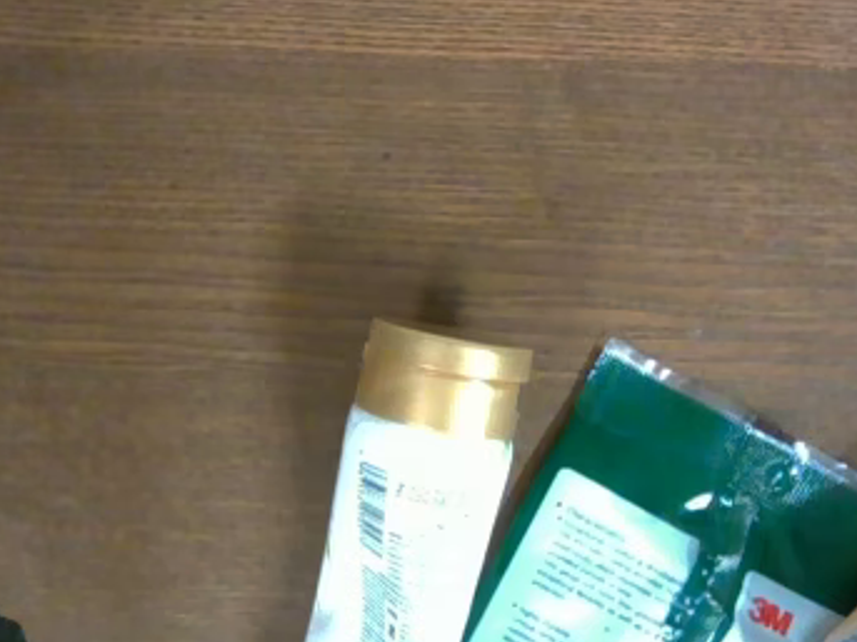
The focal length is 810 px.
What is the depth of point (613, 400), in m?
0.267
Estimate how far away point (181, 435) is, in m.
0.267
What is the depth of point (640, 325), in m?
0.269
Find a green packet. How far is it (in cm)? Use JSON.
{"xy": [683, 568], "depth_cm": 26.1}
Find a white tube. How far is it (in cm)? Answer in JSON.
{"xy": [428, 448], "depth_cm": 21.7}
